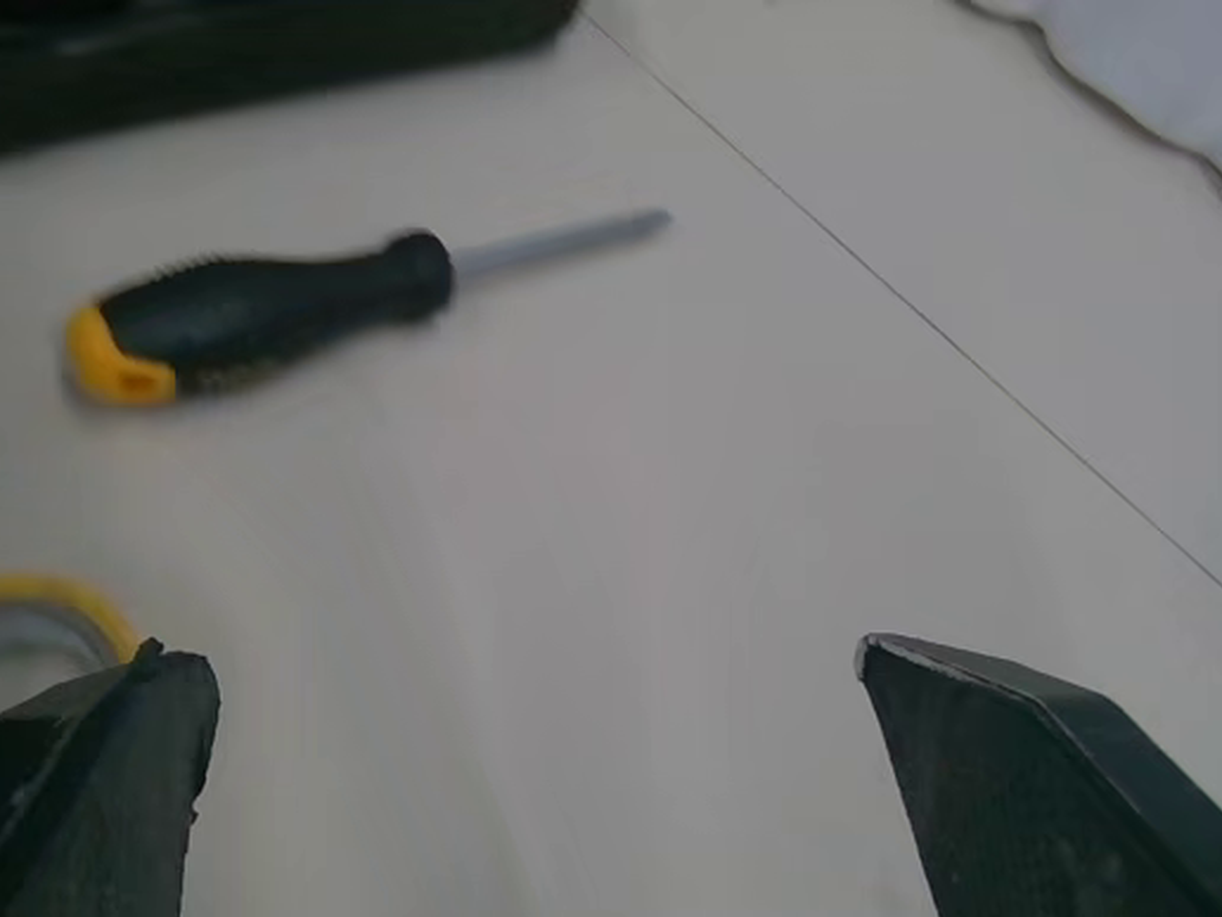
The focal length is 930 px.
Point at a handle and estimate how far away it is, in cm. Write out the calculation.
Position in the image: (202, 330)
Opposite edges: (68, 350), (450, 289)
Apparent span = √((450 - 68)² + (350 - 289)²) = 387 px
Real span ≈ 8.3 cm
Depth = focal length · real span / apparent span = 930 · 8.3 / 387 = 19.9 cm
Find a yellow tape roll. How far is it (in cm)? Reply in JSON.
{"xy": [69, 603], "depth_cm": 15.9}
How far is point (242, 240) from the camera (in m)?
0.210
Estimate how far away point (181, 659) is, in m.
0.093
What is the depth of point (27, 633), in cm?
16.0
